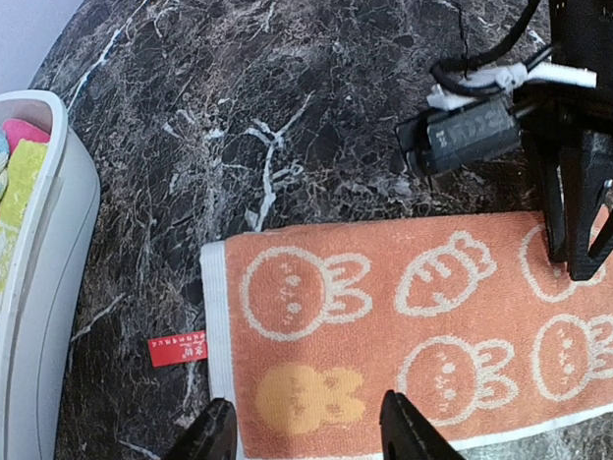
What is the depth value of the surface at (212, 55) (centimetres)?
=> roughly 26cm
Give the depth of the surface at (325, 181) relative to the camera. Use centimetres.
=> roughly 21cm
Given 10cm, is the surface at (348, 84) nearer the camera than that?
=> no
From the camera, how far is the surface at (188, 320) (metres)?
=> roughly 0.20m
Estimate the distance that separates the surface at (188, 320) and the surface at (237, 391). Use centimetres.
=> roughly 6cm
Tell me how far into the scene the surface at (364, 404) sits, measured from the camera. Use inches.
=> roughly 6in
